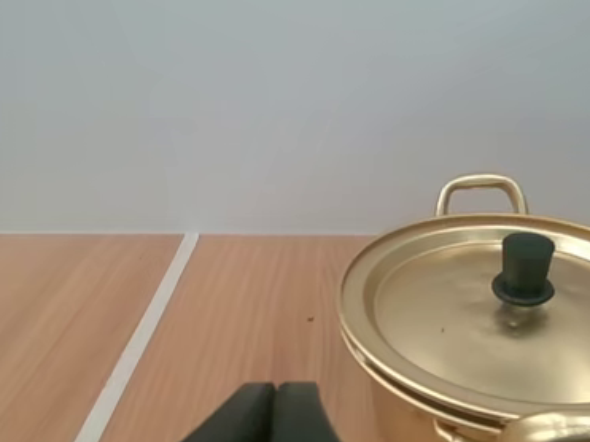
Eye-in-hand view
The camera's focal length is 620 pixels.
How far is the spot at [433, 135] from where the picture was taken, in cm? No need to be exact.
46 centimeters from the camera.
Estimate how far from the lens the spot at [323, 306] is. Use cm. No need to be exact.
It's about 42 centimeters away.
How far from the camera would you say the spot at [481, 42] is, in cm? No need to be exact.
It's 43 centimeters away.
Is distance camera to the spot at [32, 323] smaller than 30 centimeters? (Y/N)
N.
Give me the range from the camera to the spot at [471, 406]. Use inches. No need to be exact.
It's 8 inches away.
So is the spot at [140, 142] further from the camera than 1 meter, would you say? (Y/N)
N.
